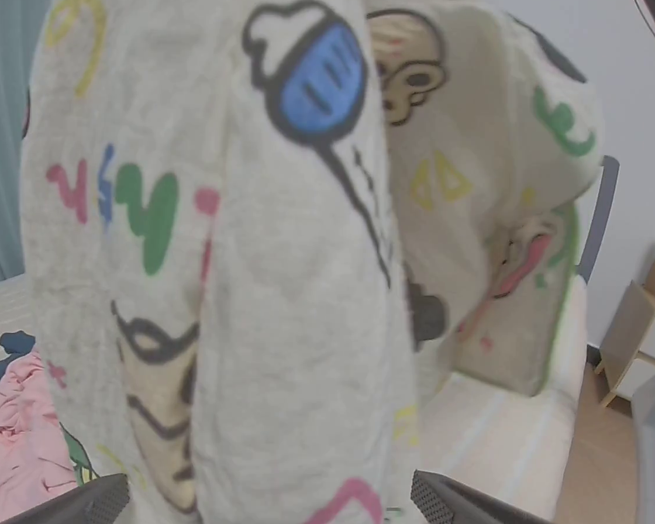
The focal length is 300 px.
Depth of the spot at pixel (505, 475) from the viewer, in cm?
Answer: Roughly 29.0 cm
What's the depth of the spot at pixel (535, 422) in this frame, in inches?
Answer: Roughly 14.6 in
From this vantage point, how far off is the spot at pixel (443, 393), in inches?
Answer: Roughly 16.6 in
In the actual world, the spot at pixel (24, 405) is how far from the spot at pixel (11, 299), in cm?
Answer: Roughly 75.4 cm
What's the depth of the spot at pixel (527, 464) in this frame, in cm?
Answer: Roughly 30.4 cm
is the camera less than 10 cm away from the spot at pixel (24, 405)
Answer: No
